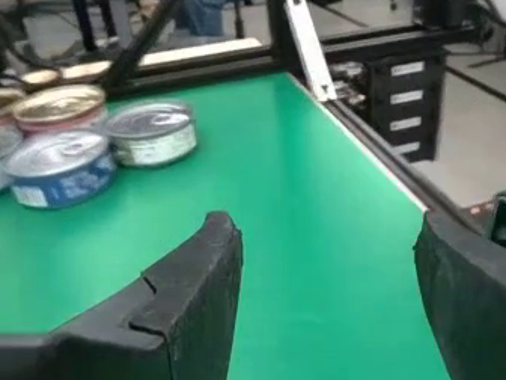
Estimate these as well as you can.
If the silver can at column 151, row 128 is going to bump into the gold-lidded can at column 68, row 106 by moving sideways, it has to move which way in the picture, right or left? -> Left
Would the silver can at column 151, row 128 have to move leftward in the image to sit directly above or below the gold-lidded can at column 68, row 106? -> Yes
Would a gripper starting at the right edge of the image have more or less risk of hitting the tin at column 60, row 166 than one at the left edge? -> Less
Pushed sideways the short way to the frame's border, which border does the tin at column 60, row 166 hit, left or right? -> Left
